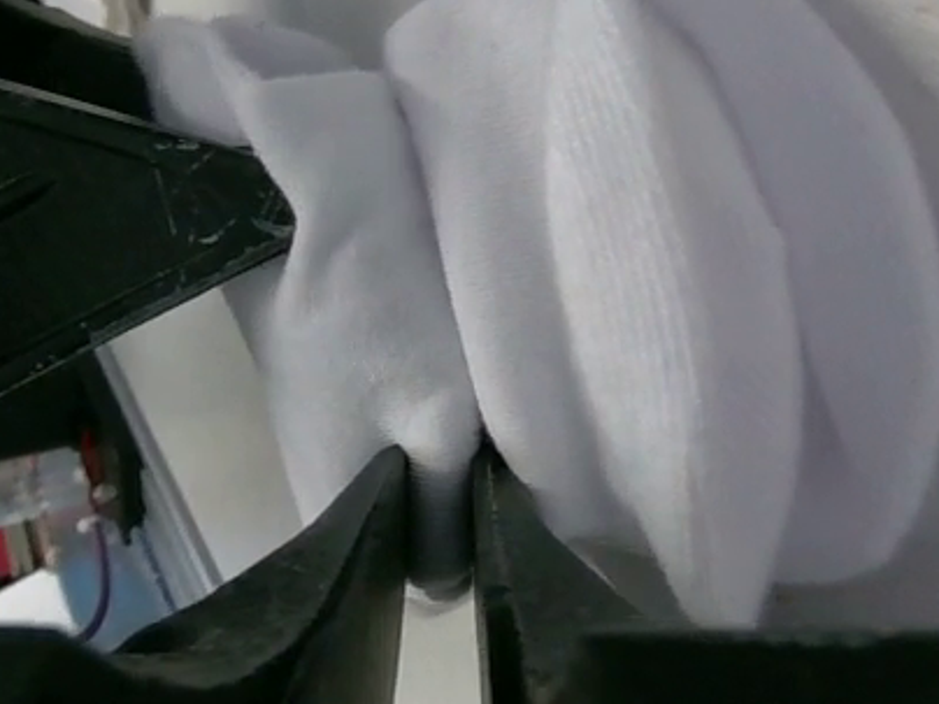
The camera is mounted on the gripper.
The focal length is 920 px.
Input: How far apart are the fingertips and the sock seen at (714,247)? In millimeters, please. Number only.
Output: 71
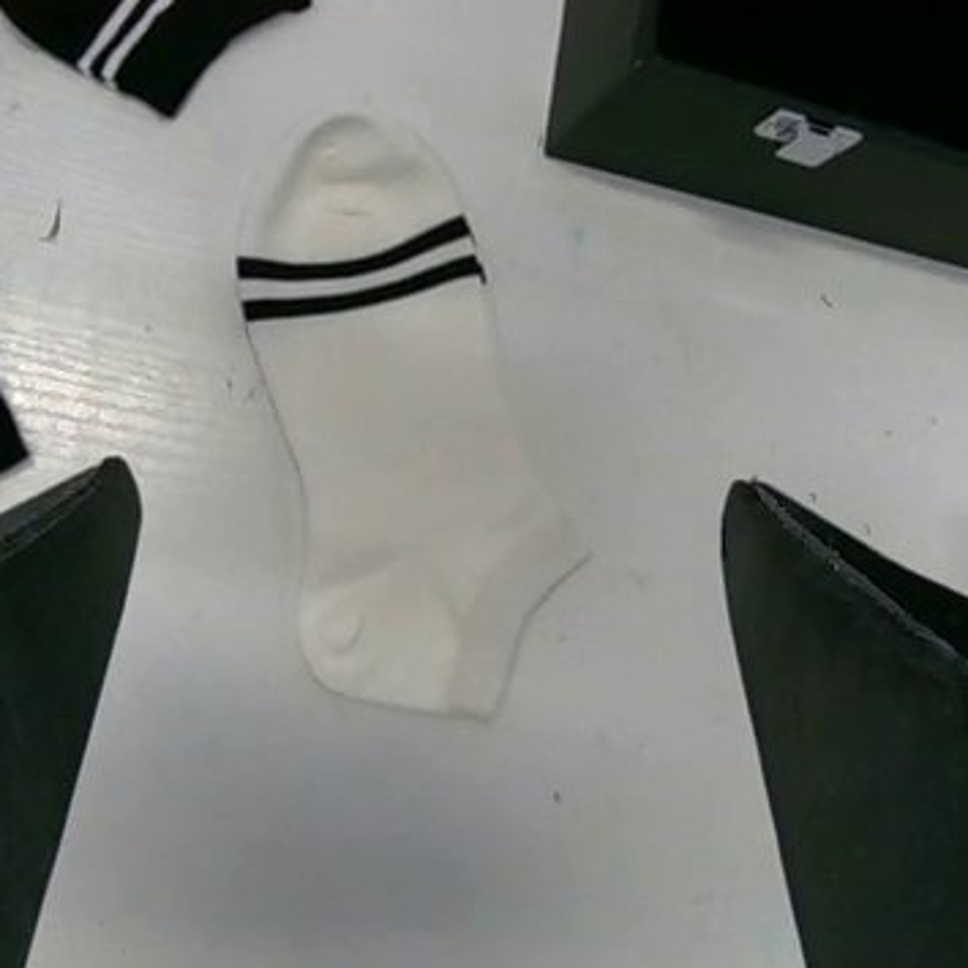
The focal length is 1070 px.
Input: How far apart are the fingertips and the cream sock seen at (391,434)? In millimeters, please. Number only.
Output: 198
